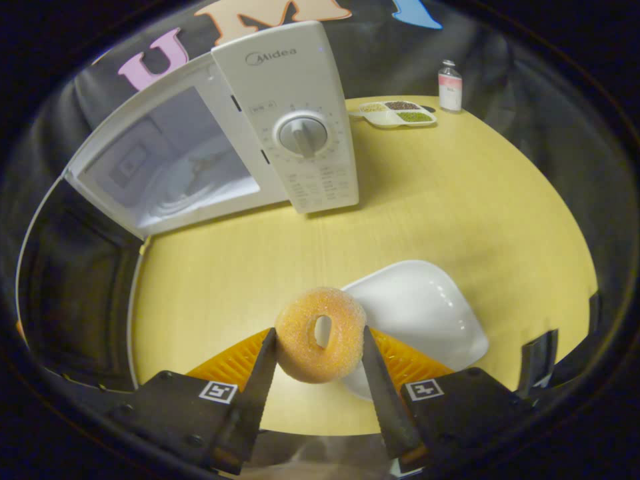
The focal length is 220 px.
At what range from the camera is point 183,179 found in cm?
31.5

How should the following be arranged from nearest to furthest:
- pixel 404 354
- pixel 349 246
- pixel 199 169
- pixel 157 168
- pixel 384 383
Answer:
pixel 384 383, pixel 404 354, pixel 349 246, pixel 199 169, pixel 157 168

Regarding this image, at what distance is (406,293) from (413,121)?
0.386 metres

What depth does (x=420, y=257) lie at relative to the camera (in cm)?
21.2

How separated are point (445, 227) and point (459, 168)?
0.454ft

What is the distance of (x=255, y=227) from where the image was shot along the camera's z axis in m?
0.289

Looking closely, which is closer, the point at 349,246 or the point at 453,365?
the point at 453,365

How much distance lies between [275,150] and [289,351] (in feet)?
0.610

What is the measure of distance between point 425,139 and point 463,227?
21.9 centimetres

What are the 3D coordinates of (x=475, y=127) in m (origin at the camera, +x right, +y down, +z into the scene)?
(0.358, -0.298, 0.321)

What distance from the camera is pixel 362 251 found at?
0.764 ft

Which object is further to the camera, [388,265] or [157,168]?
[157,168]

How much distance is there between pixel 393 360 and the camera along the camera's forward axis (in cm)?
9.4

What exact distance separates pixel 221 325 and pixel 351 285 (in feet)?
0.531

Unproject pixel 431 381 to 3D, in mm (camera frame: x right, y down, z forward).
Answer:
(48, 67, 61)

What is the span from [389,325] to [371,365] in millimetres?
86

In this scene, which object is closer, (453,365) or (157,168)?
(453,365)

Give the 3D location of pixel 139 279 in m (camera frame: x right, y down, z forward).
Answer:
(-0.343, 0.080, 0.288)

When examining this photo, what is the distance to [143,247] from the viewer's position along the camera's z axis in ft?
0.990

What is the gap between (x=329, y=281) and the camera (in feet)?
0.729

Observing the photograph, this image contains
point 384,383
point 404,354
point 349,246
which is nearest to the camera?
point 384,383

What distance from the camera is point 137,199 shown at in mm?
289

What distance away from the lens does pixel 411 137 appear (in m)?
0.330
